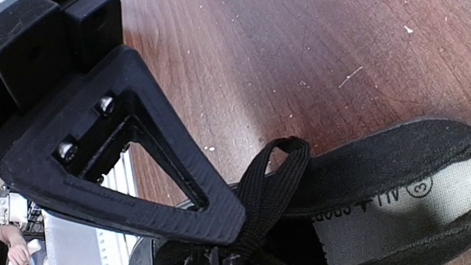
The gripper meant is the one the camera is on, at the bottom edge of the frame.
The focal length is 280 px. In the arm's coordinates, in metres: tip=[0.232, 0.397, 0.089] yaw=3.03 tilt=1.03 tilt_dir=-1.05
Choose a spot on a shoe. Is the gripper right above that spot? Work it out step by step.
Shoe: pixel (378, 212)
Where the gripper would land: (277, 248)
Gap right in the image ≈ 0.044 m
Gap up in the image ≈ 0.012 m
Image right, in the arm's axes = (cos(yaw), sin(yaw)) = (cos(3.03), sin(3.03)) = (-0.994, 0.111)
Image up, in the arm's axes = (-sin(yaw), cos(yaw)) = (-0.111, -0.994)
Move = gap right × image right + gap up × image up = 0.044 × (-0.994, 0.111) + 0.012 × (-0.111, -0.994) = (-0.045, -0.007) m
Target = tip + move = (0.232, 0.397) + (-0.045, -0.007) = (0.187, 0.390) m
Length of the move = √((-0.045)² + (-0.007)²) = 0.046 m
Lined up (within 0.02 m)? 0.046 ≥ 0.02, so no
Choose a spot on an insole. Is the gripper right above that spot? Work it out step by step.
Insole: pixel (356, 233)
Where the gripper would land: (277, 248)
Gap right in the image ≈ 0.033 m
Gap up in the image ≈ 0.004 m
Image right, in the arm's axes = (cos(yaw), sin(yaw)) = (cos(3.03), sin(3.03)) = (-0.994, 0.111)
Image up, in the arm's axes = (-sin(yaw), cos(yaw)) = (-0.111, -0.994)
Move = gap right × image right + gap up × image up = 0.033 × (-0.994, 0.111) + 0.004 × (-0.111, -0.994) = (-0.033, 0.000) m
Target = tip + move = (0.232, 0.397) + (-0.033, 0.000) = (0.199, 0.397) m
Length of the move = √((-0.033)² + 0.000²) = 0.033 m
Lined up (within 0.02 m)? 0.033 ≥ 0.02, so no
